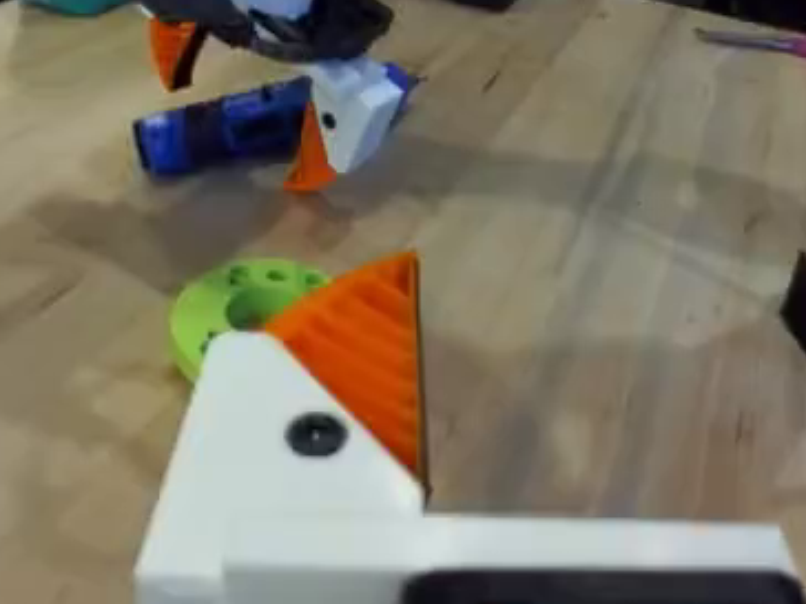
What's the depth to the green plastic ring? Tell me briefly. Maybe 397 mm.
